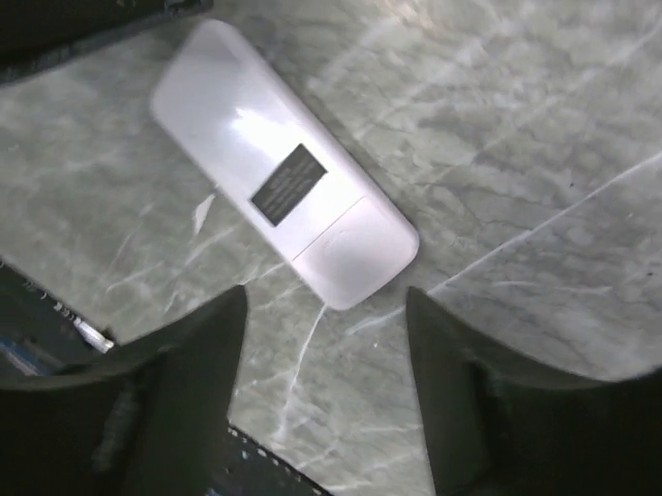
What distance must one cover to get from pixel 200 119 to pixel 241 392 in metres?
0.158

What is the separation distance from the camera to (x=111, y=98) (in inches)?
8.20

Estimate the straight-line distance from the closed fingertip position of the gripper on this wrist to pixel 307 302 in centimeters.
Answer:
6.4

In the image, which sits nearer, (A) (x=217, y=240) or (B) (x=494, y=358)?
(B) (x=494, y=358)

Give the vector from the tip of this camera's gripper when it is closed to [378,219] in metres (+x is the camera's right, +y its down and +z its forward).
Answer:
(0.022, -0.030, 0.024)

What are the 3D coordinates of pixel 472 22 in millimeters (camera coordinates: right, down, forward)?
(51, -86, 154)

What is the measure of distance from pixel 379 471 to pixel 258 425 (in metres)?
0.077

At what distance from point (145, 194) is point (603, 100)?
0.217 meters

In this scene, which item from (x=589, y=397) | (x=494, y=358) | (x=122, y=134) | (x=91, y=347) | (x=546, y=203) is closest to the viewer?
(x=589, y=397)

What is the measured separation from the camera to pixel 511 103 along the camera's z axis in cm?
15.9

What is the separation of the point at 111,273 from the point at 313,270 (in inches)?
5.46

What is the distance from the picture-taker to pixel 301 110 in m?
0.173

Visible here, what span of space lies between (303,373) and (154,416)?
15.7 centimetres

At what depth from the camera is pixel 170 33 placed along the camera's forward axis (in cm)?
18.9

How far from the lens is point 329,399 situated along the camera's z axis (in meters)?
0.227

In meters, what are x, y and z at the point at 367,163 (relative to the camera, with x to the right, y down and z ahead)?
(0.013, -0.037, 0.182)

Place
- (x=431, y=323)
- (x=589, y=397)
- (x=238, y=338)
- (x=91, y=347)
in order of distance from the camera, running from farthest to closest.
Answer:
(x=91, y=347) > (x=238, y=338) > (x=431, y=323) > (x=589, y=397)

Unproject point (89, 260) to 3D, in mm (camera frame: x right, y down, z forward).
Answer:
(-152, 9, 247)

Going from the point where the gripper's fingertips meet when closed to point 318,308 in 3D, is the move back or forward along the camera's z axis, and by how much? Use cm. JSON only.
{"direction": "forward", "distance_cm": 6.2}

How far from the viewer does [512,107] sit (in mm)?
159

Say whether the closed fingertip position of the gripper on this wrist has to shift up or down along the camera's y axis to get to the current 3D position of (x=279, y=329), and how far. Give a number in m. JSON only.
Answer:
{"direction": "down", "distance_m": 0.027}

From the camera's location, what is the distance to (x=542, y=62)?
15.2 cm

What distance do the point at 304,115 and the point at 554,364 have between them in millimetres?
158

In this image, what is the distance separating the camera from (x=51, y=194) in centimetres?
23.9

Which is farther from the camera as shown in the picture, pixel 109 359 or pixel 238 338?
pixel 238 338

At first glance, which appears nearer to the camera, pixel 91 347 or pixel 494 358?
pixel 494 358

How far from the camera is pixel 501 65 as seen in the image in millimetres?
156
